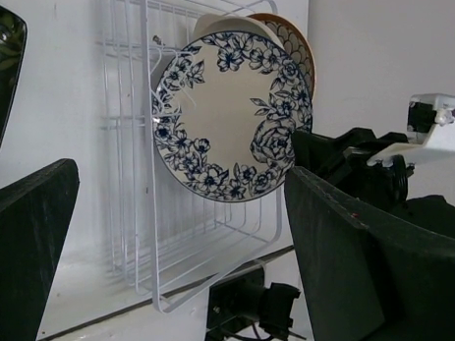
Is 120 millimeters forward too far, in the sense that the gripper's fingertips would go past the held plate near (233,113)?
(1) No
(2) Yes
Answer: 1
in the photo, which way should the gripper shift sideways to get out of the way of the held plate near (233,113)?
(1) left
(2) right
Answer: 1
